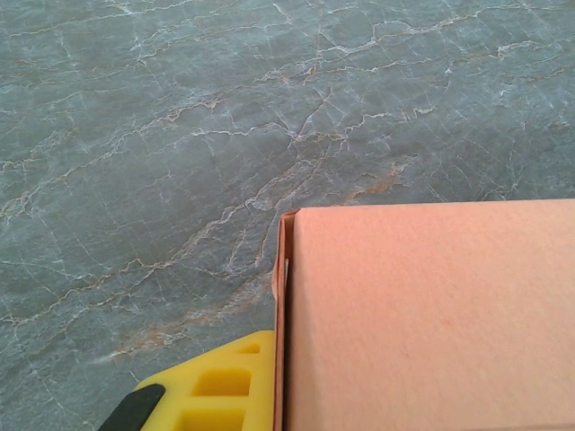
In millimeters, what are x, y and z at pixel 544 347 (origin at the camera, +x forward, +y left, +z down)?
(49, -36, 18)

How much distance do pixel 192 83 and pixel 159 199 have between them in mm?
79

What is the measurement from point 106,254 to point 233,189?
6.8cm

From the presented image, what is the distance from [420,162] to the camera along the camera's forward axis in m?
0.206

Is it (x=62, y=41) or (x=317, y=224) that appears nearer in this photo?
(x=317, y=224)

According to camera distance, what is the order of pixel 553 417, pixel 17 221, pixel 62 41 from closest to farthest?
1. pixel 553 417
2. pixel 17 221
3. pixel 62 41

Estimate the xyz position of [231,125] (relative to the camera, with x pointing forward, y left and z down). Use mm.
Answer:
(202, 30, -52)

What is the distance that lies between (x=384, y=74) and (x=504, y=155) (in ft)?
0.297

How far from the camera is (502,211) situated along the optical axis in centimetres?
6.5

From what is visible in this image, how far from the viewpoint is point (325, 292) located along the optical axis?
0.054 metres

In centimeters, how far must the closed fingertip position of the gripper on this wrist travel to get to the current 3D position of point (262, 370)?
2.5

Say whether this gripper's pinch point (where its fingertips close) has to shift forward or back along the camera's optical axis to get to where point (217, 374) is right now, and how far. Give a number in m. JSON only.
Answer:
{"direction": "back", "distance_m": 0.023}

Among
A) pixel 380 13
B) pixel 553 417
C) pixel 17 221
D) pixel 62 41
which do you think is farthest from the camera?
pixel 380 13

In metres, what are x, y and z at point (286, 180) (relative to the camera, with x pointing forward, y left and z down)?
(0.191, -0.002, -0.019)

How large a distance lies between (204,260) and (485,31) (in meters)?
0.264

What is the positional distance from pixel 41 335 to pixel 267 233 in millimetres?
107

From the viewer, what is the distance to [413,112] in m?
0.221

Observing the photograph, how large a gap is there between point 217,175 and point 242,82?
0.067 m

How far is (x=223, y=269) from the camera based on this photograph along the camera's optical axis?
0.168 m

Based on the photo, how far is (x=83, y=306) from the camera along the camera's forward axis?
15.4 centimetres

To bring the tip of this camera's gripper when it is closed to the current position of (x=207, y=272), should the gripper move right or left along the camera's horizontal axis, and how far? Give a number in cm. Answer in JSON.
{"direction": "left", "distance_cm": 3.7}

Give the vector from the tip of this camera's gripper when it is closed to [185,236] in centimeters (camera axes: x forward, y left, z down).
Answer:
(7.9, 4.9, -2.5)

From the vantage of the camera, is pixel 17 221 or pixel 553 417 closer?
pixel 553 417

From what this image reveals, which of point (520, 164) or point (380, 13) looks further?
point (380, 13)

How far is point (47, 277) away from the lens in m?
0.157

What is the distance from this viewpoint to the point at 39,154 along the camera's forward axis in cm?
18.1

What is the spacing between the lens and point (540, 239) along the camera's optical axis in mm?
61
